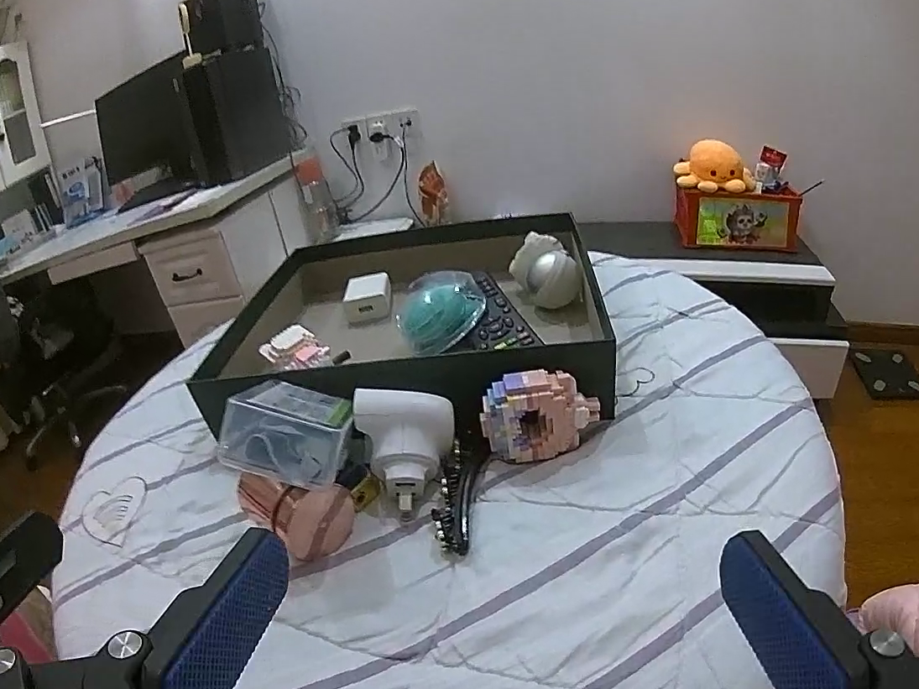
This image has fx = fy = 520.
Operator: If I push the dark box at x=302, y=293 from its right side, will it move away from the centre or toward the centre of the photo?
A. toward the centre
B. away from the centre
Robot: B.
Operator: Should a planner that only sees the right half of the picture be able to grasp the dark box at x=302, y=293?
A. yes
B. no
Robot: B.
